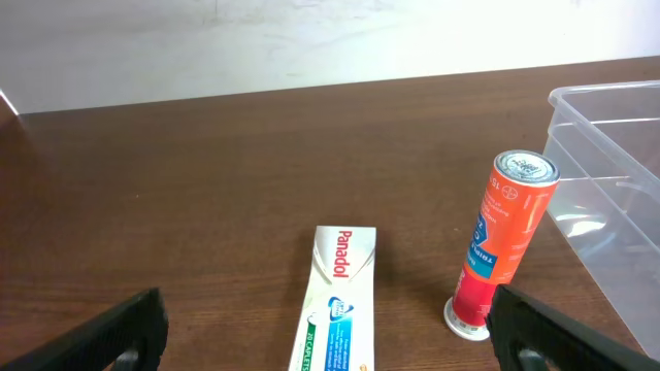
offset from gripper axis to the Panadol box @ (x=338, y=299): 0.6 centimetres to the right and 9.7 centimetres down.
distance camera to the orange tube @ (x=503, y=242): 16.9 centimetres.
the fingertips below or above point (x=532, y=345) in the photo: Above.
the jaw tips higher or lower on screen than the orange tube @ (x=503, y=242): Lower.
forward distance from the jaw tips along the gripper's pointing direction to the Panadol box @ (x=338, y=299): 10.0 centimetres.
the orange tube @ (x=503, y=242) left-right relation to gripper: Right.
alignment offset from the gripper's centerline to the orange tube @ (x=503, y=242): 8.8 centimetres to the right and 2.8 centimetres down.
